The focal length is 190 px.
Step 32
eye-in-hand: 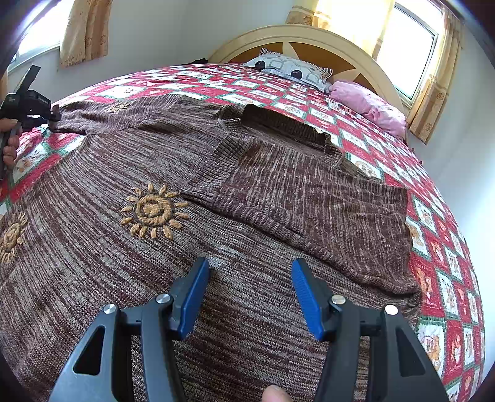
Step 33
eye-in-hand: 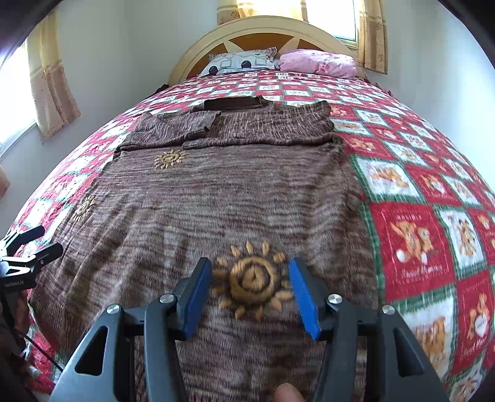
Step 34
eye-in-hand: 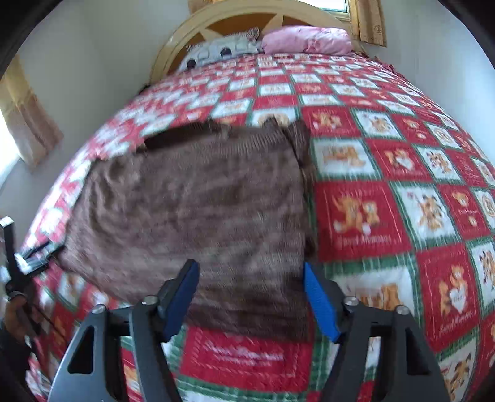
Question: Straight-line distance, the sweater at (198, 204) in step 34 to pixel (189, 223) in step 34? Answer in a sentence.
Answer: The real-world distance between the sweater at (198, 204) in step 34 and pixel (189, 223) in step 34 is approximately 2.4 centimetres.

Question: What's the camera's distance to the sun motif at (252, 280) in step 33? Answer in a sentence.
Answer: The sun motif at (252, 280) in step 33 has a depth from the camera of 12.0 centimetres.

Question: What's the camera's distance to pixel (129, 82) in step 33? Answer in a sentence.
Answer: Pixel (129, 82) in step 33 is at a depth of 141.5 centimetres.

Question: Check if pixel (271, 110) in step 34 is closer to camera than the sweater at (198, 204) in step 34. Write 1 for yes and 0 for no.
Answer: 0

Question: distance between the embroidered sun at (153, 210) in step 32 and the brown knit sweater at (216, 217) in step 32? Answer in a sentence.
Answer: Between the embroidered sun at (153, 210) in step 32 and the brown knit sweater at (216, 217) in step 32, the distance is 5.0 centimetres.

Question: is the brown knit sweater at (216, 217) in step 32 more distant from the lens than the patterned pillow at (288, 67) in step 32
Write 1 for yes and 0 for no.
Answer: 0

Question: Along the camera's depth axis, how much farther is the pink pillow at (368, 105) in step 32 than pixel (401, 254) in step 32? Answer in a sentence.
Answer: The offset in depth of the pink pillow at (368, 105) in step 32 relative to pixel (401, 254) in step 32 is 73.3 centimetres.

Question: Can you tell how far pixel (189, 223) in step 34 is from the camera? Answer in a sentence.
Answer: The depth of pixel (189, 223) in step 34 is 18.3 centimetres.

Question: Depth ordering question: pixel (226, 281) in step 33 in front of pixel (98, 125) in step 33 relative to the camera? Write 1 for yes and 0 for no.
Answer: 1

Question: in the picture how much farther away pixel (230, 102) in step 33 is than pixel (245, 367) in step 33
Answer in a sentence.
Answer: Measured from the camera, pixel (230, 102) in step 33 sits behind pixel (245, 367) in step 33 by 31.0 centimetres.

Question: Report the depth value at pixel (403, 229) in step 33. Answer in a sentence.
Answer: The range from the camera to pixel (403, 229) in step 33 is 12.9 centimetres.

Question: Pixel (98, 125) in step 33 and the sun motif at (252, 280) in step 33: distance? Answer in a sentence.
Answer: In the real scene, pixel (98, 125) in step 33 and the sun motif at (252, 280) in step 33 are separated by 195.4 centimetres, point to point.

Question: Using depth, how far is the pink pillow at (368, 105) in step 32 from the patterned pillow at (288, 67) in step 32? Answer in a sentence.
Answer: distance from the pink pillow at (368, 105) in step 32 to the patterned pillow at (288, 67) in step 32 is roughly 59.2 centimetres

